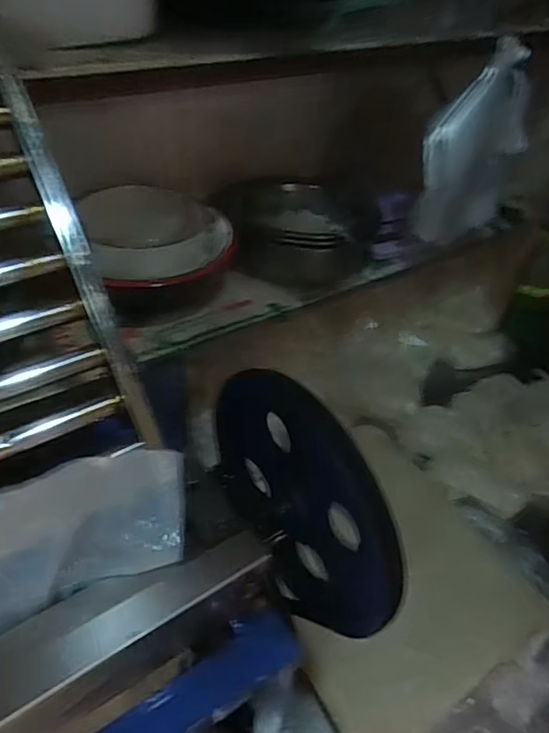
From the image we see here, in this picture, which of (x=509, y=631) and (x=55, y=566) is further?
(x=509, y=631)

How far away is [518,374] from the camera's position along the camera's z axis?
0.951 m

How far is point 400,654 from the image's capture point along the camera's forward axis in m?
0.595

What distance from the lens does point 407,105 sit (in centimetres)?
87.7

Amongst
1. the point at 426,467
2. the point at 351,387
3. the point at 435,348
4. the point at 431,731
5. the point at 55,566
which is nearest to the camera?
the point at 55,566

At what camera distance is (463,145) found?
59.9 centimetres

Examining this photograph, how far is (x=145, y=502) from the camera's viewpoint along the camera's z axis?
339mm

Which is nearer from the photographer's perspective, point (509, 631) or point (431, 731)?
point (431, 731)

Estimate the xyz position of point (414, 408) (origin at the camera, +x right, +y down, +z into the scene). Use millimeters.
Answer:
(233, 71, 883)

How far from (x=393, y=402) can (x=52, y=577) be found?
0.665 metres

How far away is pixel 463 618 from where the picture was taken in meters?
0.778

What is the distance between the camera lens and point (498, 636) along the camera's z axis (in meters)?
0.733

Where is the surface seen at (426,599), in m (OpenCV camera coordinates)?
(0.236, 0.362, 0.824)

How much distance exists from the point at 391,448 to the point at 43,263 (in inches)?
26.63

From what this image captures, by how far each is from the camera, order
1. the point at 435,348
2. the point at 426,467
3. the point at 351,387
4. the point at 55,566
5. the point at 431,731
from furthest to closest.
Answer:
the point at 435,348 > the point at 351,387 > the point at 426,467 > the point at 431,731 > the point at 55,566

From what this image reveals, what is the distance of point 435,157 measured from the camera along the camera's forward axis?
24.33 inches

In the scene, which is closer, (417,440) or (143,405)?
(143,405)

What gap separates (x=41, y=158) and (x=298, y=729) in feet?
1.945

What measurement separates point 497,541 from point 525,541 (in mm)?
37

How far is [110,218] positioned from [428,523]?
2.095 ft

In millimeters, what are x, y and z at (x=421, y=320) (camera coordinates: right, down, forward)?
(289, -89, 1041)

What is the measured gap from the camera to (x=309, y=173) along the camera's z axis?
810 millimetres

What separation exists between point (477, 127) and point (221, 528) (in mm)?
521
